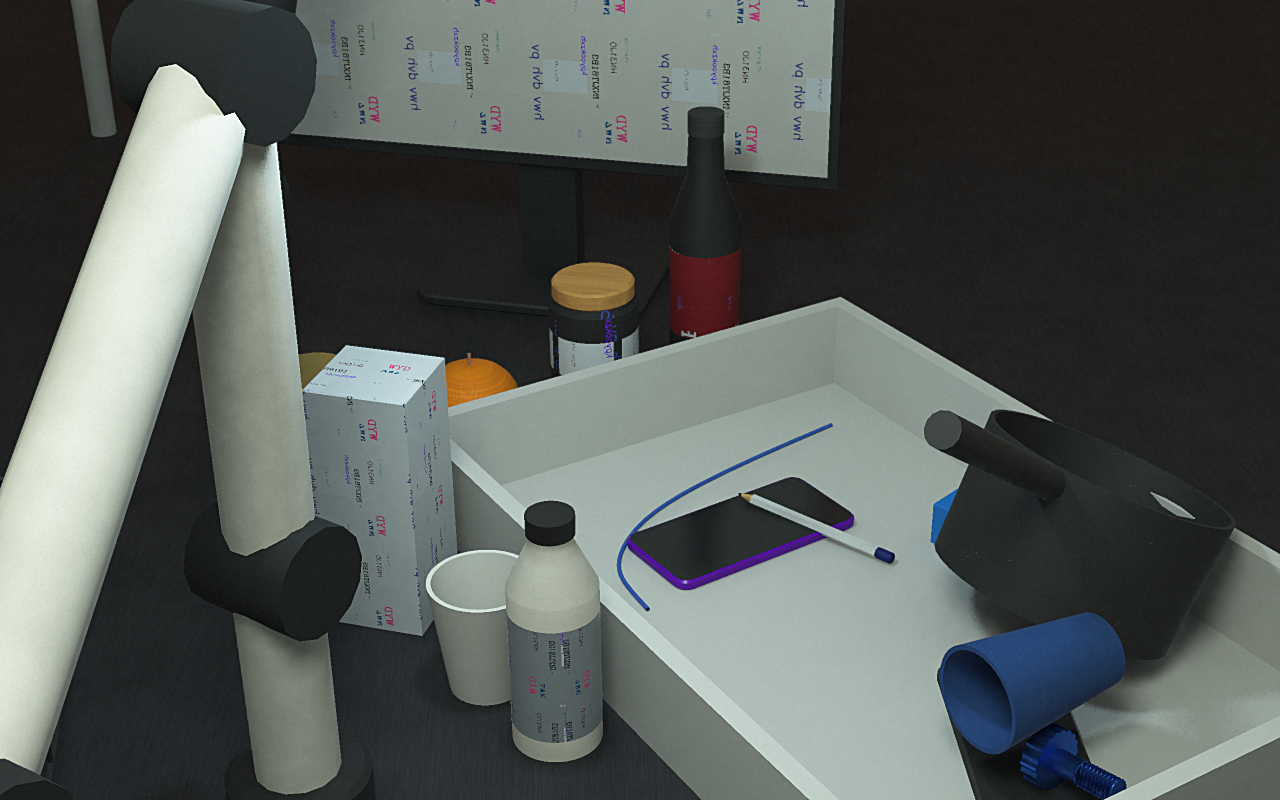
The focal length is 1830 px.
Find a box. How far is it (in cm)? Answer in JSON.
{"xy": [385, 476], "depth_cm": 119.0}
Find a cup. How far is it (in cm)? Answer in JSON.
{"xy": [1030, 677], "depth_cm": 103.9}
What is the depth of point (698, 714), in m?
1.069
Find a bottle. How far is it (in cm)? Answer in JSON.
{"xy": [554, 640], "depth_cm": 108.3}
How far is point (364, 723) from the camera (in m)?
1.161
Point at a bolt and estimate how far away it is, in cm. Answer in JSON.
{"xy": [1063, 764], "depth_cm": 106.2}
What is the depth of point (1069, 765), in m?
1.059
